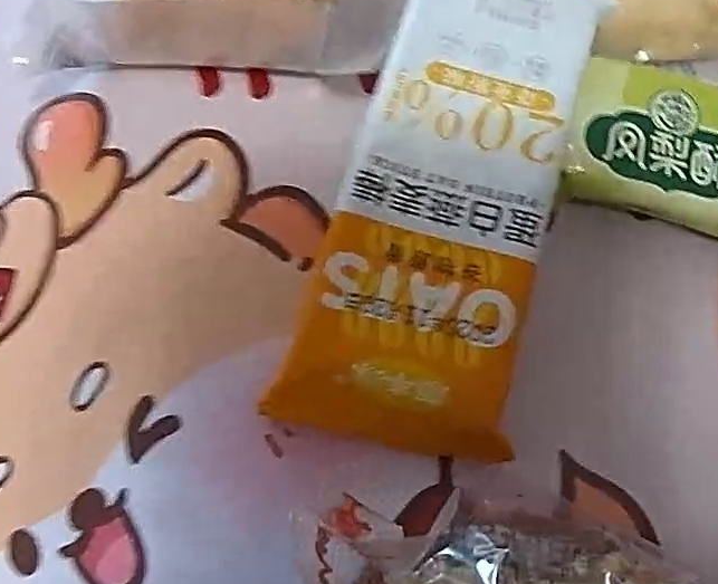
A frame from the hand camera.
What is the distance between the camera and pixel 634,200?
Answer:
0.160 meters from the camera.
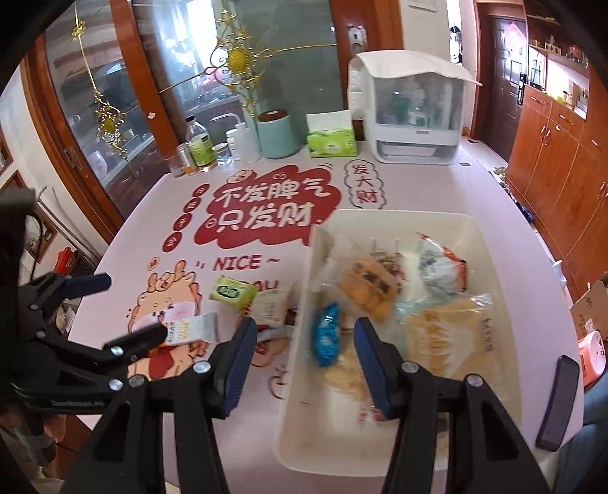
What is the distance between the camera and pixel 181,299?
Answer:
0.370 meters from the camera.
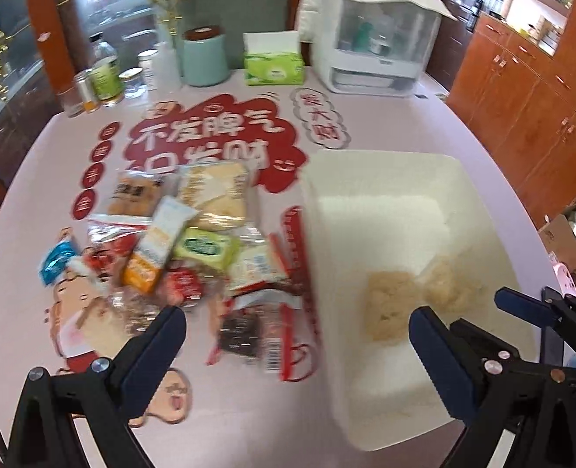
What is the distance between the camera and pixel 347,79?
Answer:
0.516 meters from the camera.
